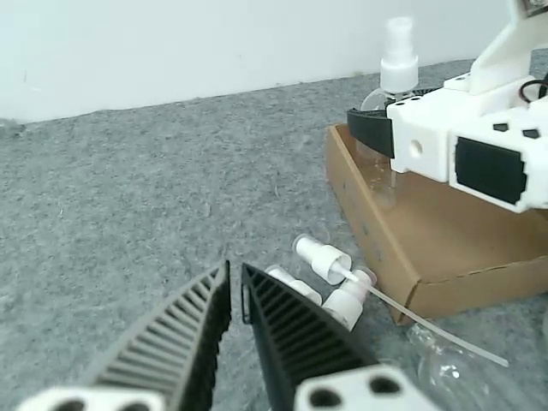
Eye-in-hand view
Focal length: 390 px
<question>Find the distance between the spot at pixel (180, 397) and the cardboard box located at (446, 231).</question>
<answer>0.270 metres</answer>
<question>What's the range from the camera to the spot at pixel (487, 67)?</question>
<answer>0.201 metres</answer>
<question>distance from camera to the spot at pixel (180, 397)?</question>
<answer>0.074 metres</answer>
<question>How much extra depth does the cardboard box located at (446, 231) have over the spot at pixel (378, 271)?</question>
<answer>0.043 metres</answer>
